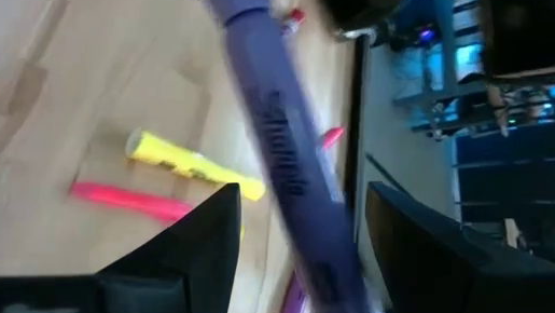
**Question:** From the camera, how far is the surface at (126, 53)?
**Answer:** 222 mm

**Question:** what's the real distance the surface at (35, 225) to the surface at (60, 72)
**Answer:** 81 mm

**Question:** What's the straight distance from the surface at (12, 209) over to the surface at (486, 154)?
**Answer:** 4797 mm

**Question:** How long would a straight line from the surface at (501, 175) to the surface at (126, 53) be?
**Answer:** 4662 mm

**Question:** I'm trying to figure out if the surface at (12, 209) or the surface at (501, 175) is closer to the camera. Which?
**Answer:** The surface at (12, 209)

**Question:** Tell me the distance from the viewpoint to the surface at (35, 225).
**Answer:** 174 mm

